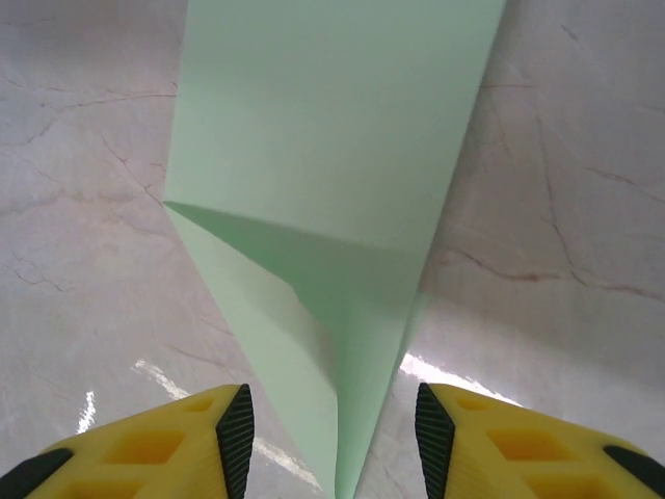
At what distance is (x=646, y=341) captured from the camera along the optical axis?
10.3 centimetres

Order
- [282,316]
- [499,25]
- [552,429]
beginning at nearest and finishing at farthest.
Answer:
[552,429] → [499,25] → [282,316]

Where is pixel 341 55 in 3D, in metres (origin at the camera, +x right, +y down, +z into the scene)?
(0.004, -0.057, 0.119)

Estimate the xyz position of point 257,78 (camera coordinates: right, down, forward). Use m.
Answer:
(-0.023, -0.055, 0.131)

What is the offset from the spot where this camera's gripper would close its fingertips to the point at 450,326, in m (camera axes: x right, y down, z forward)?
(0.035, -0.012, 0.029)

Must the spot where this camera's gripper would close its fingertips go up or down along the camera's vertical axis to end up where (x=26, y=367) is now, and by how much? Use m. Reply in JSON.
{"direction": "down", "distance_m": 0.026}

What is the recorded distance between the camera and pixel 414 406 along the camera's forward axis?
0.430 feet

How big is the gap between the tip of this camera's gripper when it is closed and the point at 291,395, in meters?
0.061

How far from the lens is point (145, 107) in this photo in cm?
15.0

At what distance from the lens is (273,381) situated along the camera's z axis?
0.496 feet

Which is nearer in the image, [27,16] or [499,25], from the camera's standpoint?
[499,25]

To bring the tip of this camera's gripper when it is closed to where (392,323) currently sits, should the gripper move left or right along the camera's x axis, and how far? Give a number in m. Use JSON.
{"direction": "right", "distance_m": 0.019}

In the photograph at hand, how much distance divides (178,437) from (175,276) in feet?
0.329

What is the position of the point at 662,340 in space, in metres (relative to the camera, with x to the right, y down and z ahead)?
(0.084, 0.022, 0.101)

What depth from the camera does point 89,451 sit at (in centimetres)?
6.2

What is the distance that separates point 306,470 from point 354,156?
11.7 centimetres

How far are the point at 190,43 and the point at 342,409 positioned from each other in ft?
0.446

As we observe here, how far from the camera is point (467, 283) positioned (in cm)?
11.7

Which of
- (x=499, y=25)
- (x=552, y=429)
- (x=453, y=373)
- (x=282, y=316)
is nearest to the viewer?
(x=552, y=429)

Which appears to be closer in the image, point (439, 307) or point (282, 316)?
point (439, 307)

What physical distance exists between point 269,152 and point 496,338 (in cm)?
9.0

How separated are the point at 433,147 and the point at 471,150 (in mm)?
10

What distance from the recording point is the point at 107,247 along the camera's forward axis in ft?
0.564

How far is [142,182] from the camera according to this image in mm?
157

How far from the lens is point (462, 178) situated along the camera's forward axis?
0.112 meters

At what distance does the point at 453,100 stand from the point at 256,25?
6.6 centimetres

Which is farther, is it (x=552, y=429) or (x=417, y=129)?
(x=417, y=129)
